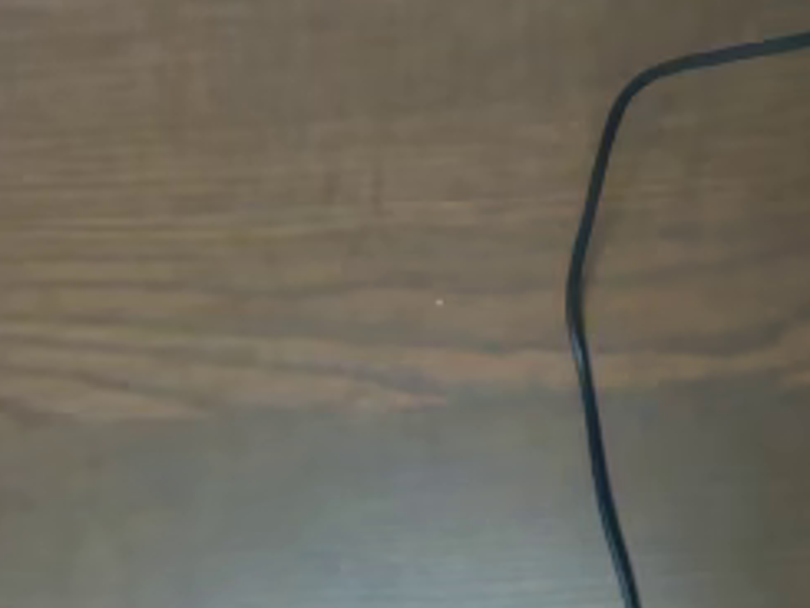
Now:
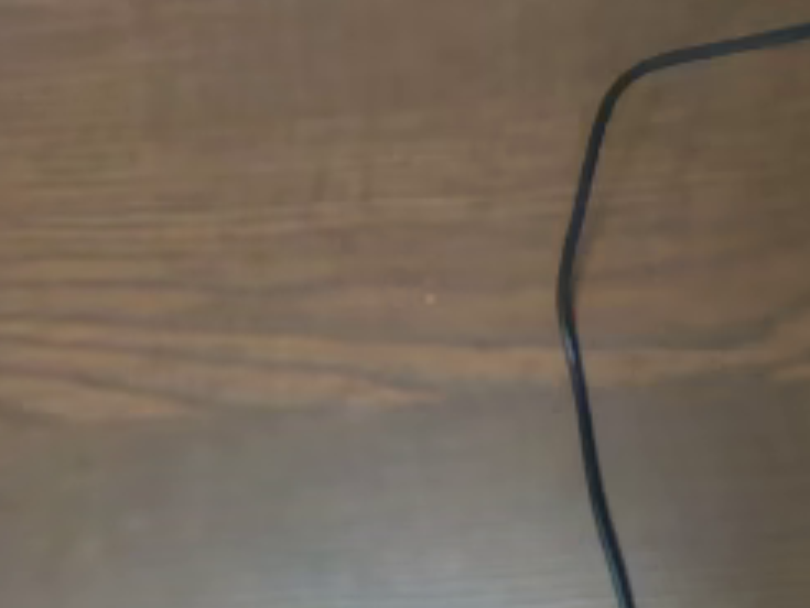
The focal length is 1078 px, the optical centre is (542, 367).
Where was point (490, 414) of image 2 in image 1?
[499, 417]
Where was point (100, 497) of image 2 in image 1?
[110, 497]
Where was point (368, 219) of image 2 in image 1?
[379, 222]
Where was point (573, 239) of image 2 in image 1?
[583, 243]
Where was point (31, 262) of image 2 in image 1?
[43, 263]
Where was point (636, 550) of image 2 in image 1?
[644, 553]
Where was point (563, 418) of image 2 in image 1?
[572, 421]
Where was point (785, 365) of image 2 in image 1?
[793, 370]
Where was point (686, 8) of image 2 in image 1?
[696, 14]
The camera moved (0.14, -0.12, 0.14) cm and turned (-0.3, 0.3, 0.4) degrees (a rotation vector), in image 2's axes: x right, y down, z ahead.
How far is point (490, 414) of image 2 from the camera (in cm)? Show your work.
Match in image 1: (499, 417)
Lens distortion: small
Without the rotation = (499, 417) rotated by (0.3, -0.3, -0.4) degrees = (494, 412)
Parallax in x = 494 - 490 = 4 px, too small to triangulate
Depth by eye: about 46.3 cm
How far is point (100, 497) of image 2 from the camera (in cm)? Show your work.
Match in image 1: (110, 497)
Lens distortion: small
Without the rotation = (110, 497) rotated by (0.3, -0.3, -0.4) degrees = (105, 495)
Parallax in x = 105 - 100 = 5 px, too small to triangulate
Depth by eye: about 47.3 cm
